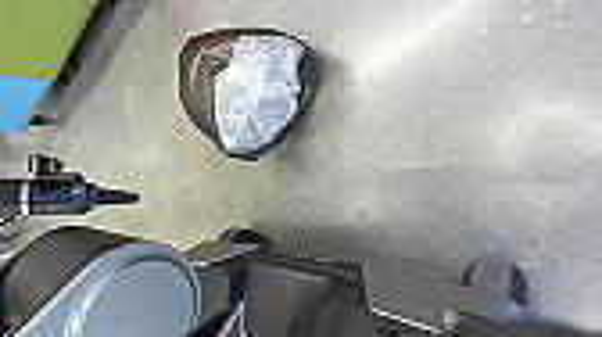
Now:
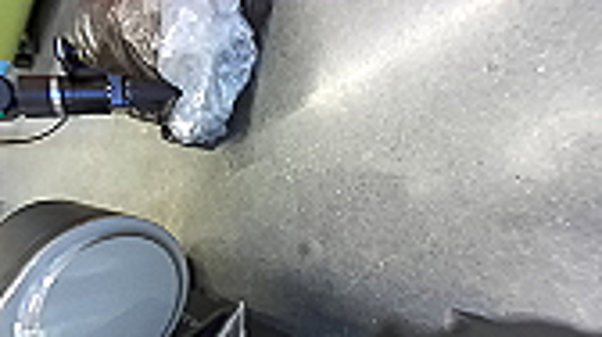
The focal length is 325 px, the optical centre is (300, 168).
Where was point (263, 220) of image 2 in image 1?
[326, 197]
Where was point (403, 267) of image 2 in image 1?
[436, 216]
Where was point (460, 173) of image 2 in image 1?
[470, 153]
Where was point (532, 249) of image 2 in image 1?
[514, 194]
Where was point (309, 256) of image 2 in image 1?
[367, 218]
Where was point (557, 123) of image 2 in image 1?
[524, 121]
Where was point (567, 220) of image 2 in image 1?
[533, 175]
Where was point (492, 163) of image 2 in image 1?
[489, 145]
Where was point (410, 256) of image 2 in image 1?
[440, 208]
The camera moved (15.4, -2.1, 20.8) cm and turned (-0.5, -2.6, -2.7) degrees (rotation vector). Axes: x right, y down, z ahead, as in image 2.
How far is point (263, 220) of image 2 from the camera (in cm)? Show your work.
Same point in image 1: (326, 197)
Lens distortion: small
With the camera's turn undone = (326, 197) rotated by (0.5, 2.6, 2.7) degrees = (340, 196)
Parallax in x = 340 - 263 = 77 px
Pixels from centre = 340 - 300 = 40 px
Depth = (focal length * move right - pixels from centre * move ahead) / parallax = (325 * 15.4 - 40 * 20.8) / 77 = (5005 - 832) / 77 = 4173 / 77 = 54.2 cm
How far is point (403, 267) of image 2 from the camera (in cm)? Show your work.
Same point in image 1: (436, 216)
Lens distortion: small
With the camera's turn undone = (436, 216) rotated by (0.5, 2.6, 2.7) degrees = (451, 221)
Parallax in x = 451 - 403 = 48 px
Pixels from centre = 451 - 300 = 151 px
Depth = (focal length * move right - pixels from centre * move ahead) / parallax = (325 * 15.4 - 151 * 20.8) / 48 = (5005 - 3140.8) / 48 = 1864.2 / 48 = 38.8 cm
